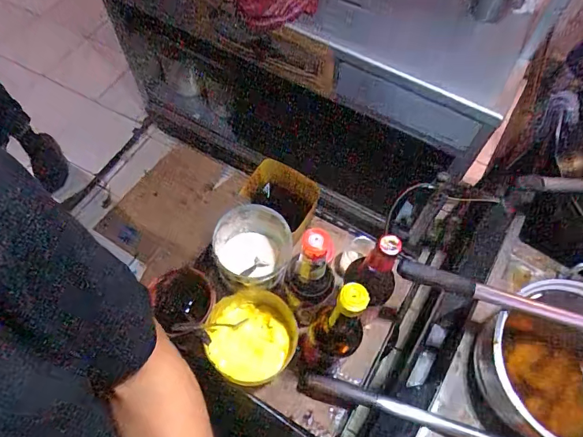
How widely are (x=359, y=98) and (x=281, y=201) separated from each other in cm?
37.8

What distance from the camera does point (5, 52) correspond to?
26.10 inches

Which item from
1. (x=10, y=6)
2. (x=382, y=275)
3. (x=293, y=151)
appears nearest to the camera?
(x=382, y=275)

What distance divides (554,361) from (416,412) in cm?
24.6

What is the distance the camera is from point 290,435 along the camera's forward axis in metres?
0.63

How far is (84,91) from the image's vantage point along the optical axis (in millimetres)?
738

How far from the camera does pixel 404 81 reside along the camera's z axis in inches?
37.13

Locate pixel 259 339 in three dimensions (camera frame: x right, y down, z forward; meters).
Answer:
(-0.052, 0.198, 0.670)

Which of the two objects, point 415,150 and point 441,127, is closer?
point 441,127

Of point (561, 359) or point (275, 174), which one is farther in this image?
point (275, 174)

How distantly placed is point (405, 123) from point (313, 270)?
636 millimetres

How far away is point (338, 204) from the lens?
1.46 m

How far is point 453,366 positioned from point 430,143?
59.6 cm

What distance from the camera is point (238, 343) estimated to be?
0.64 meters

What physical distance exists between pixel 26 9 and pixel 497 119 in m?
0.88

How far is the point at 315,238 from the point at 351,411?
1.112 feet

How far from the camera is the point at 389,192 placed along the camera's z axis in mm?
1287

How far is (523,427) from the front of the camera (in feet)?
1.85

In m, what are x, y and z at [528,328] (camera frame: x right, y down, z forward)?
(0.373, 0.173, 0.647)

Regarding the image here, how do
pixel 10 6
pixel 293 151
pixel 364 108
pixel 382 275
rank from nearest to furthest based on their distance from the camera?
pixel 382 275, pixel 10 6, pixel 364 108, pixel 293 151

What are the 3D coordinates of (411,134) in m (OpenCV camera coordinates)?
(0.306, -0.214, 1.047)

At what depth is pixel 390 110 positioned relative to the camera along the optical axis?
100.2cm

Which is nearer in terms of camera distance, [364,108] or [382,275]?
[382,275]
